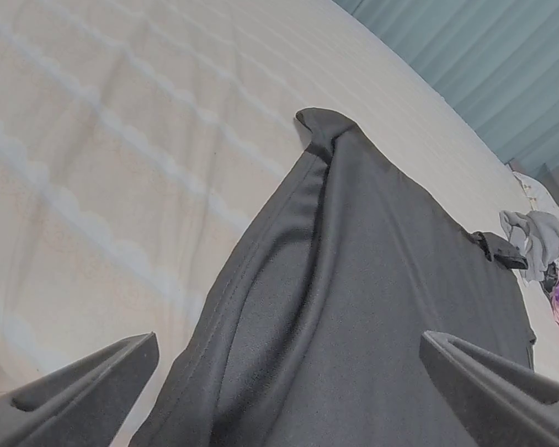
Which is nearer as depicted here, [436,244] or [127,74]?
[127,74]

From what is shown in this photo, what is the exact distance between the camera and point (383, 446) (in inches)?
6.97

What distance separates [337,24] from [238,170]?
2.733ft

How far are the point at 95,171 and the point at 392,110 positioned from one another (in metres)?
0.568

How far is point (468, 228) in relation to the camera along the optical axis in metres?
0.458

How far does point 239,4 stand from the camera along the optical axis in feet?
1.475

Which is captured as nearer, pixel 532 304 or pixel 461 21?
pixel 532 304

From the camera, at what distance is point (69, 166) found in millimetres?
166

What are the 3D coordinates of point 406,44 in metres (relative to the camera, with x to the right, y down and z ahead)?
(0.682, -0.954, 1.280)

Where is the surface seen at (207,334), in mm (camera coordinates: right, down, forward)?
(-41, 64, 158)

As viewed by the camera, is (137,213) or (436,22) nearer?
(137,213)

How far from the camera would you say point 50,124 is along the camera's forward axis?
0.168 m

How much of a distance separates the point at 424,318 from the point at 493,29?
162.8 cm

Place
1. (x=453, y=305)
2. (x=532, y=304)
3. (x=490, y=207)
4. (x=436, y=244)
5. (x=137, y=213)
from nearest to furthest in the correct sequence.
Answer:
(x=137, y=213) < (x=453, y=305) < (x=436, y=244) < (x=532, y=304) < (x=490, y=207)

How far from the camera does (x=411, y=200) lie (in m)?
0.368

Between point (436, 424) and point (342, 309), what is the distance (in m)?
0.148

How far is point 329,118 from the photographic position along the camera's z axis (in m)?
0.324

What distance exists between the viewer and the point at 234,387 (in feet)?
0.501

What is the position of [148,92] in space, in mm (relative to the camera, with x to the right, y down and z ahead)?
(-121, -117, 231)

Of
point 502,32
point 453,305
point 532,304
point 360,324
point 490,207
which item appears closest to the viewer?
point 360,324

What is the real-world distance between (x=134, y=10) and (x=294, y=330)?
39.8cm

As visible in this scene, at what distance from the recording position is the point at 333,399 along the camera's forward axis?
0.179 meters

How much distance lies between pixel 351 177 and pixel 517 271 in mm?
532
